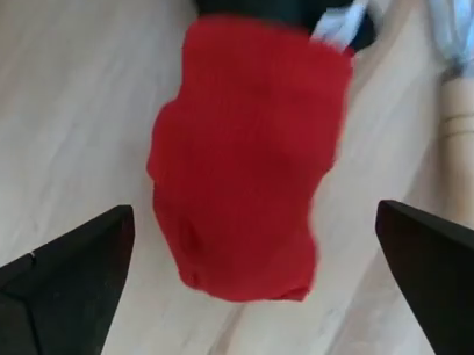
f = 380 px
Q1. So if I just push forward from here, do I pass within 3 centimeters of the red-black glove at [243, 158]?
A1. yes

